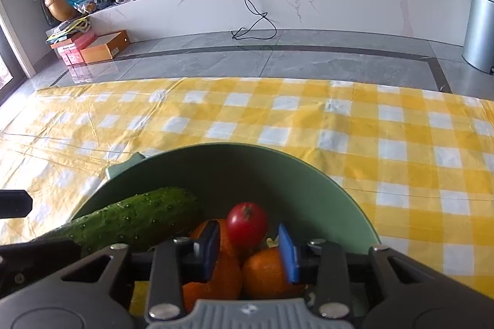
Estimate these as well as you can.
- Knock the cucumber into the small red tomato near (247,226): which way does the small red tomato near (247,226) go on camera, right or left?
- right
- Interpolating halfway from the cucumber toward the small red tomato near (247,226), is the new point to the right or left of where you started?
- right
